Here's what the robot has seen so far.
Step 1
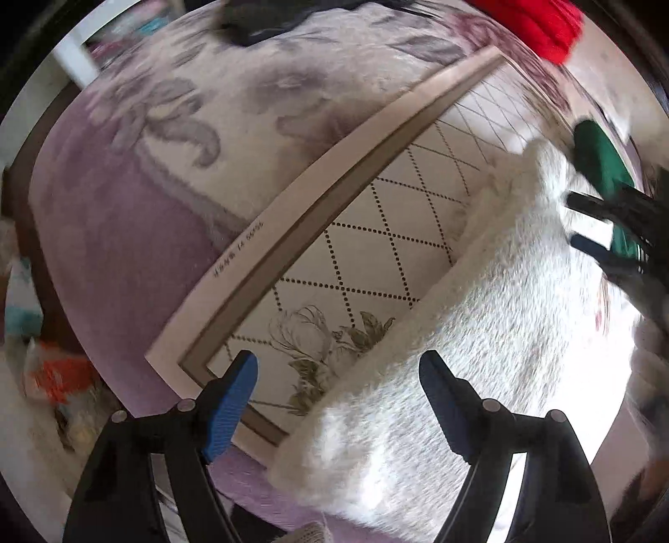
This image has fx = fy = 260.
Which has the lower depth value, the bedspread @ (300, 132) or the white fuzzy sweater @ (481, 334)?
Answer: the white fuzzy sweater
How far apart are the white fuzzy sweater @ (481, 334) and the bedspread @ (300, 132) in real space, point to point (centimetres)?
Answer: 26.8 cm
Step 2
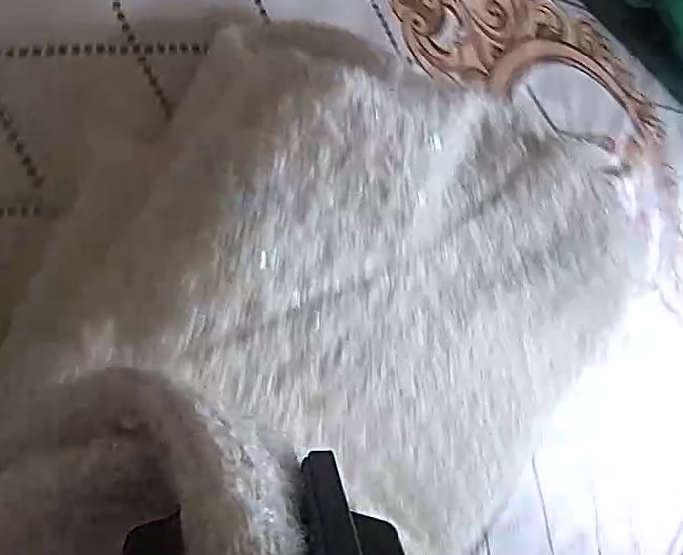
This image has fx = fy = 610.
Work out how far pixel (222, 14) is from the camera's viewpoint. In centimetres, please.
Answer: 24.5 cm
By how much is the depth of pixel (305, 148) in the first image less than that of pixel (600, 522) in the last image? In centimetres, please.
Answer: 24.1 cm
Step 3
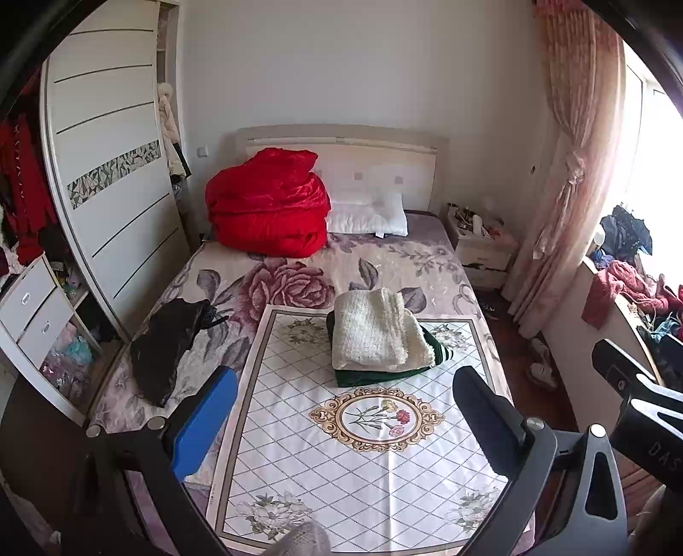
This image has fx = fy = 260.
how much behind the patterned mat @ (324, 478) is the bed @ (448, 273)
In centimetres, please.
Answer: 67.0 cm
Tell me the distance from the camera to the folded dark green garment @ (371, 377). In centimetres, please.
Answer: 73.1 cm
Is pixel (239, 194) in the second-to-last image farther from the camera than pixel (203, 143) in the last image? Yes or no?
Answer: no
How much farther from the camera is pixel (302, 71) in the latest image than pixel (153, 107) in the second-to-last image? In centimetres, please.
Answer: 90.1 cm
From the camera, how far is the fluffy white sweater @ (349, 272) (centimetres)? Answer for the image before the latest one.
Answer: 21.6 cm
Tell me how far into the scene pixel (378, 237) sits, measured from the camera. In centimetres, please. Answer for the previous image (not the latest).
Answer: 22.2 cm
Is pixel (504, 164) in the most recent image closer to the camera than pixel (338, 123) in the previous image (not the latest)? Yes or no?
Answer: no
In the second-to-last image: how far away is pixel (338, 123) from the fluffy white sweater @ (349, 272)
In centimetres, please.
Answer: 5.3 cm
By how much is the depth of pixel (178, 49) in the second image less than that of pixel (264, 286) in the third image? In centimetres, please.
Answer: 83.9 cm
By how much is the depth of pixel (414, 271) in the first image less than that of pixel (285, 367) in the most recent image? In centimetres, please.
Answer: 54.8 cm
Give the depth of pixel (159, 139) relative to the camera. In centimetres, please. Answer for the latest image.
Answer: 117.5 cm
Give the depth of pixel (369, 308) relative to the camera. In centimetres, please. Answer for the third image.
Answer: 82.5 cm
